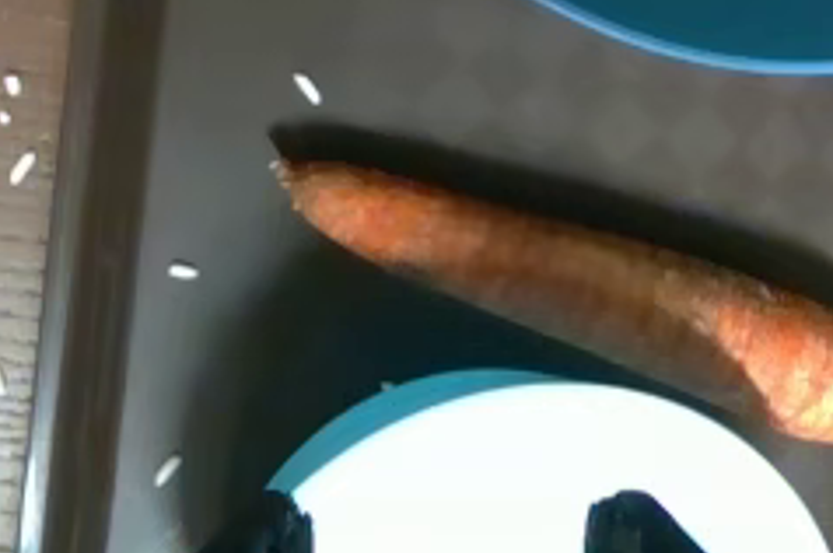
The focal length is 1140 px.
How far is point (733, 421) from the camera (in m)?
0.240
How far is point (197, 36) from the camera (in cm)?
20.8
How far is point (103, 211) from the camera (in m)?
0.207
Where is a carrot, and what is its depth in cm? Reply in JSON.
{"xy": [684, 320], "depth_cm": 21.8}
